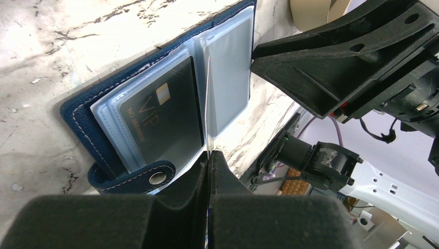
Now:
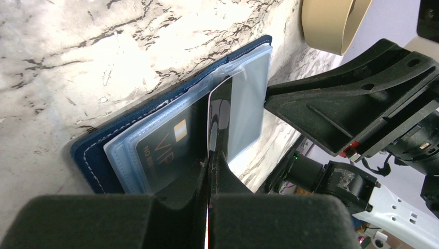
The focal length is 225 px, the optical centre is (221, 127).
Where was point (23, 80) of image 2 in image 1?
[53, 48]
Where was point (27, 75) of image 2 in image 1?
[56, 44]
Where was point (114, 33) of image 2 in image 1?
[122, 11]
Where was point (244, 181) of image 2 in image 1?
[236, 157]
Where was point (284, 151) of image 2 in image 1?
[275, 132]
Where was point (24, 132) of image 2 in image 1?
[53, 91]
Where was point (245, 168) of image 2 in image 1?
[236, 144]
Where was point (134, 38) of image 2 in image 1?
[138, 16]
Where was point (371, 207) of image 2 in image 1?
[352, 181]
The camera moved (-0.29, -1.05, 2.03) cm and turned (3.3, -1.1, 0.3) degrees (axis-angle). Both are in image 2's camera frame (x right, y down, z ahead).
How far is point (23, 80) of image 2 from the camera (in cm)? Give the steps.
In image 1: (53, 48)
Lens distortion: small
Without the rotation = (53, 48) rotated by (-3.3, 1.1, -0.3) degrees = (62, 64)
Parallax in x = 62 − 23 = 39 px
Pixels from centre = 62 − 221 = -159 px
Depth = (focal length × move right − pixels from centre × move ahead) / parallax = (225 × (-0.29) − (-159) × 2.03) / 39 = (-65.25 − (-322.77)) / 39 = 257.52 / 39 = 6.6 cm
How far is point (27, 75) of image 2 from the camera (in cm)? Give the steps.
In image 1: (56, 44)
Lens distortion: small
Without the rotation = (56, 44) rotated by (-3.3, 1.1, -0.3) degrees = (65, 60)
Parallax in x = 65 − 27 = 38 px
Pixels from centre = 65 − 221 = -156 px
Depth = (focal length × move right − pixels from centre × move ahead) / parallax = (225 × (-0.29) − (-156) × 2.03) / 38 = (-65.25 − (-316.68)) / 38 = 251.43 / 38 = 6.6 cm
